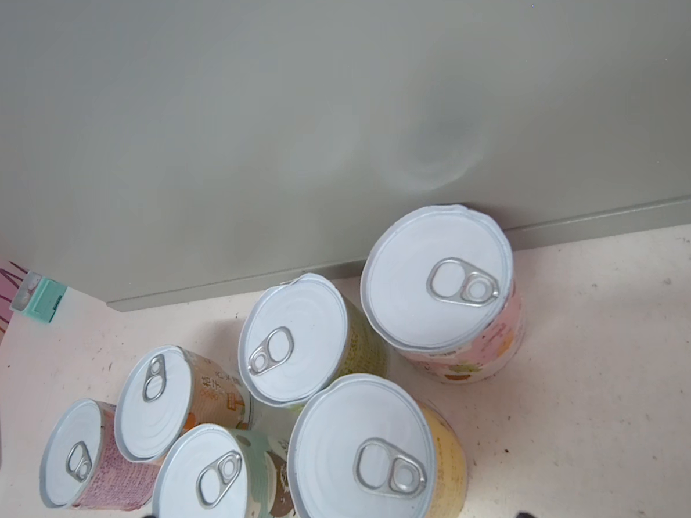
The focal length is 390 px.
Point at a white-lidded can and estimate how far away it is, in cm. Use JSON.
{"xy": [439, 296], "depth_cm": 18.7}
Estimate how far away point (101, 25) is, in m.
0.141
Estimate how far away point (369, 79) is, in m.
0.149
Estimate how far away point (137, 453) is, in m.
0.259
